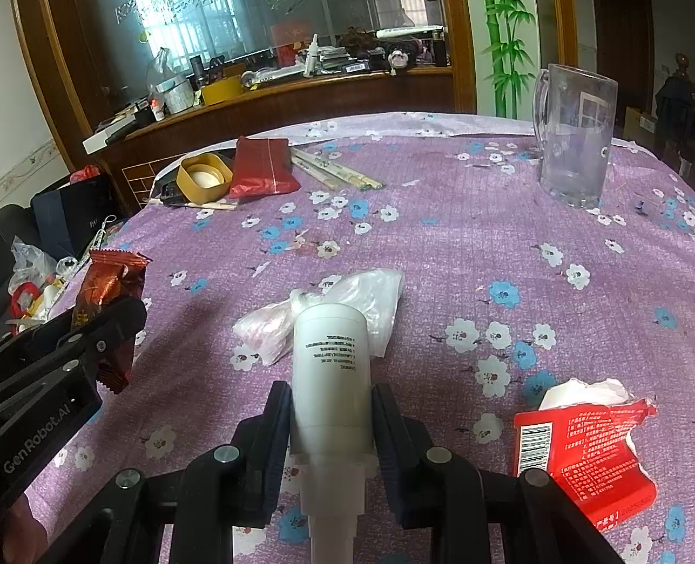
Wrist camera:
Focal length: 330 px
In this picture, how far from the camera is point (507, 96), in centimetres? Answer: 70.4
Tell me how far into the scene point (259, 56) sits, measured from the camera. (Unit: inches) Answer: 29.0
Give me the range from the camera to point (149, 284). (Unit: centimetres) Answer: 29.7
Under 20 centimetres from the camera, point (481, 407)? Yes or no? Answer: yes
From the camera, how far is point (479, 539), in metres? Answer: 0.045
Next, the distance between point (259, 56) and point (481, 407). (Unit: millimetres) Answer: 951
